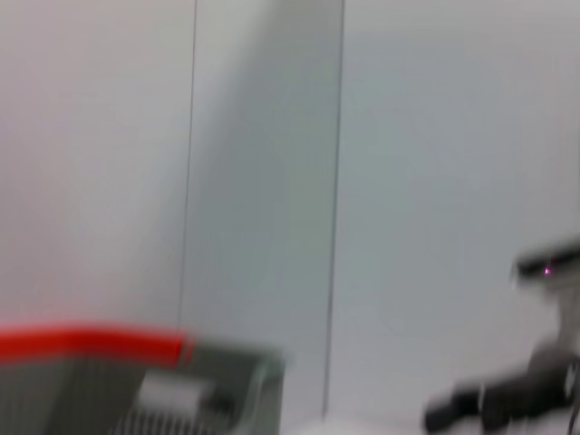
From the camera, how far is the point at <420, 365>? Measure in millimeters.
About 914 millimeters
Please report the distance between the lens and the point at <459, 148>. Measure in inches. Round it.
About 36 inches
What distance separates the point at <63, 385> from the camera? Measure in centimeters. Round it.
About 52 centimeters
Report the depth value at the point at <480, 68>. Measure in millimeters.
About 907 millimeters
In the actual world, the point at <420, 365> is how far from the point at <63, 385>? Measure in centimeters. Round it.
About 59 centimeters
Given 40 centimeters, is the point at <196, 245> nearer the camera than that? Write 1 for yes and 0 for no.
0
